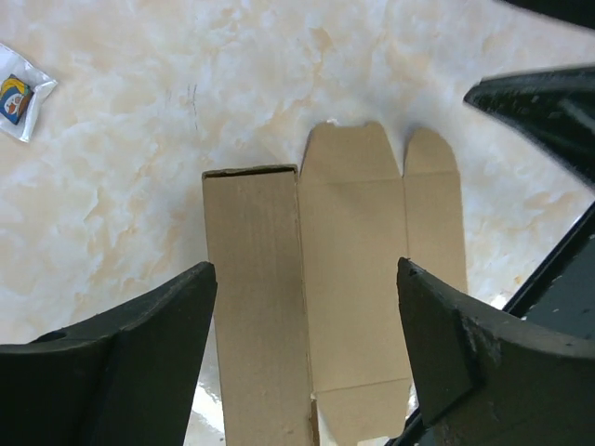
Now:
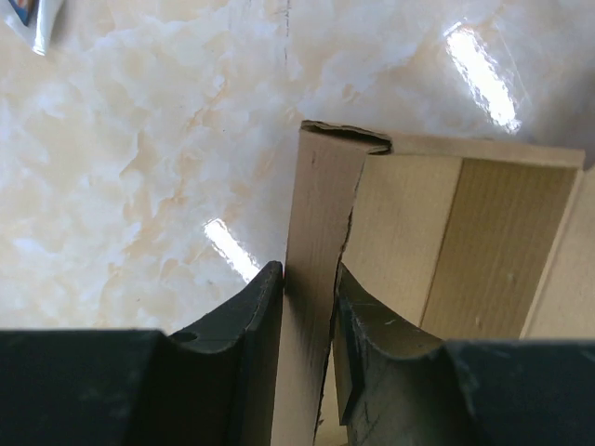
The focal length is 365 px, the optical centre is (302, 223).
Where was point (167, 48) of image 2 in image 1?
[116, 131]
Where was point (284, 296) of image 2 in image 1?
moved
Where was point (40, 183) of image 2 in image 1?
[14, 238]
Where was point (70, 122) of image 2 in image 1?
[42, 188]
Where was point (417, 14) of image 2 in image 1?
[269, 97]
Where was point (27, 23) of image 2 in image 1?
[16, 123]
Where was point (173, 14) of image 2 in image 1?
[119, 110]
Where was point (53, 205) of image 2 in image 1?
[25, 255]
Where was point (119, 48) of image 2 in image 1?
[81, 134]
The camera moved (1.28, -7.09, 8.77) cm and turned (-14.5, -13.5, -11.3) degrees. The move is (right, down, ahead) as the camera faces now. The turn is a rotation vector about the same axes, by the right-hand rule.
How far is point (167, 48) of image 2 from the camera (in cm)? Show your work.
Match in image 1: (116, 131)
Lens distortion: small
Corrected for the turn = (116, 131) rotated by (14.5, 13.5, 11.3) degrees = (231, 8)
Disparity in x = 231 - 167 = 64 px
Pixels from centre = 231 - 302 = -71 px
Depth = (focal length * move right - pixels from centre * move ahead) / disparity = (365 * 1.28 - (-71) * 8.77) / 64 = (467.2 - (-622.67)) / 64 = 1089.87 / 64 = 17.0 cm
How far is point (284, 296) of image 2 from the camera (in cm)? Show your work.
Match in image 1: it moved, so can't triangulate
Depth by eye: about 14.2 cm
